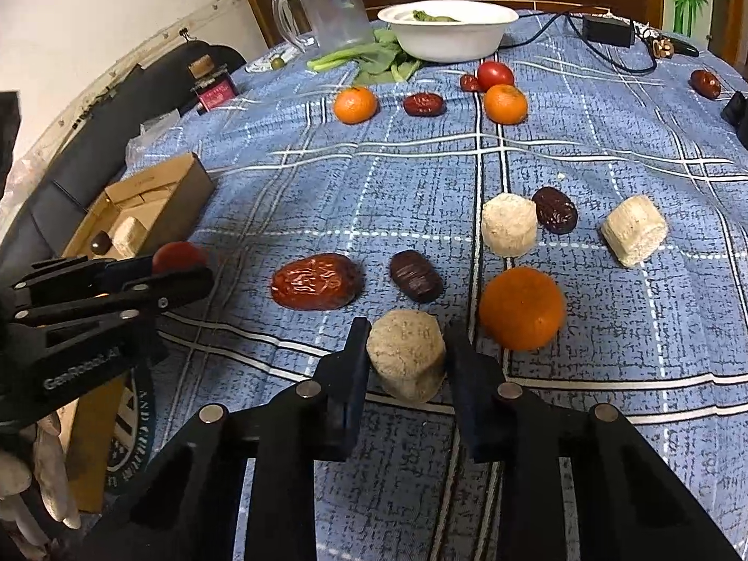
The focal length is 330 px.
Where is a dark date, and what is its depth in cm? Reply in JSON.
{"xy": [416, 276], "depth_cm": 14.0}
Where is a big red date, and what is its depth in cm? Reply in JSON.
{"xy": [317, 283], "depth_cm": 14.1}
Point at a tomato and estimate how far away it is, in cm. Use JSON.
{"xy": [179, 254], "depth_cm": 14.5}
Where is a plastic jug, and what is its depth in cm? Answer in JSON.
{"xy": [330, 6], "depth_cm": 32.5}
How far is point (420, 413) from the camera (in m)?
0.115
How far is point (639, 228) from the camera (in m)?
0.114
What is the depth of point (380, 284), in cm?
15.7
